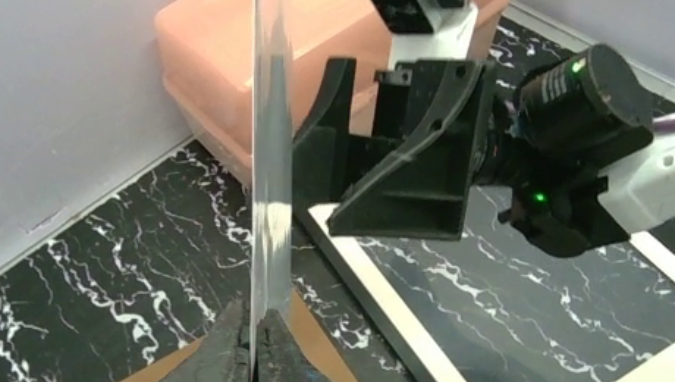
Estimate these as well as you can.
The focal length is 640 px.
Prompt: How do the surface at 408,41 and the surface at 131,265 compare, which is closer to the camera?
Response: The surface at 408,41

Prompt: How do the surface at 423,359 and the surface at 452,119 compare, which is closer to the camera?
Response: The surface at 452,119

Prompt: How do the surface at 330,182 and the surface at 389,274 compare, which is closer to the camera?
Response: The surface at 330,182

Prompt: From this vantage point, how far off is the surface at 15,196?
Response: ~29.7 inches

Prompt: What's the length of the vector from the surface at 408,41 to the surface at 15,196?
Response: ~22.1 inches

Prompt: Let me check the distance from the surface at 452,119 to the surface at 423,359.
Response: ~15.4 inches

